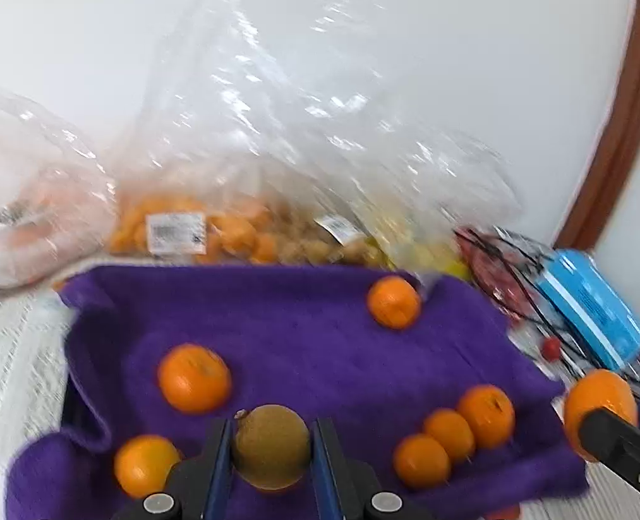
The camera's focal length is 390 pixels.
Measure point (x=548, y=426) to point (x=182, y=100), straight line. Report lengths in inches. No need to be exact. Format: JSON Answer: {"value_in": 13}
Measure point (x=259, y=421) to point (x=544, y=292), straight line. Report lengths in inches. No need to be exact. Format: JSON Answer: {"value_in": 18}
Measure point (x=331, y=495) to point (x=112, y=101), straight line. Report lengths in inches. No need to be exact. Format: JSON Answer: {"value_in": 16}
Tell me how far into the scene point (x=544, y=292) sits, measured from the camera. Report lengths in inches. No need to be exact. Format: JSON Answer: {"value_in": 17}
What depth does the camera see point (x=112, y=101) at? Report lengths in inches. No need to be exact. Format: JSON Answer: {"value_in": 14}
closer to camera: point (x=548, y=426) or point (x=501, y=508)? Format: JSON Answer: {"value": "point (x=501, y=508)"}
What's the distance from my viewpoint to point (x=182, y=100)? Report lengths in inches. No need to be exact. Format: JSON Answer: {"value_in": 8}
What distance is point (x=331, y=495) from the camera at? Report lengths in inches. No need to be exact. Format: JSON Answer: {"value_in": 3}
